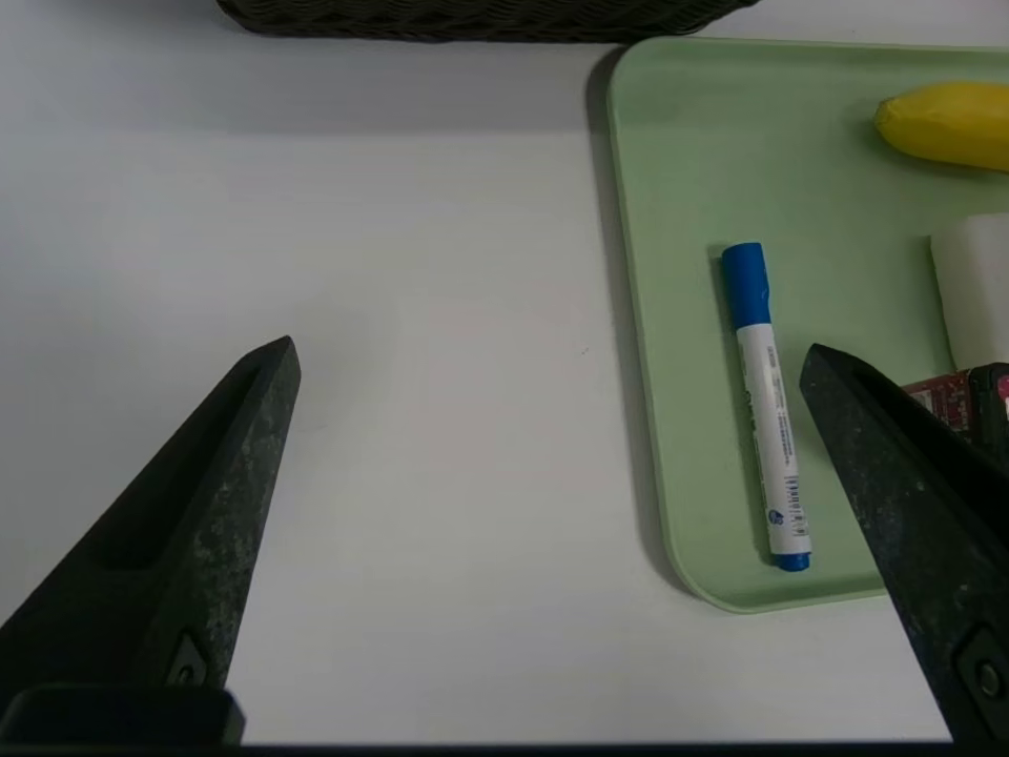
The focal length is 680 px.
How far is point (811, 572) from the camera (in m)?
0.297
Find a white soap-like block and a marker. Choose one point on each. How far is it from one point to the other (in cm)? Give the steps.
White soap-like block: at (1007, 259), depth ≈ 31.3 cm
Marker: at (741, 259), depth ≈ 30.5 cm
Difference across the image ≈ 12.8 cm
Depth difference = 31.3 − 30.5 = 0.8 cm
Straight-line distance = √(difference across the image² + depth difference²) = √(12.8² + 0.8²) = 12.8 cm
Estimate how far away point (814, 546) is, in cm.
30.0
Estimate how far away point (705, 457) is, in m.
0.299
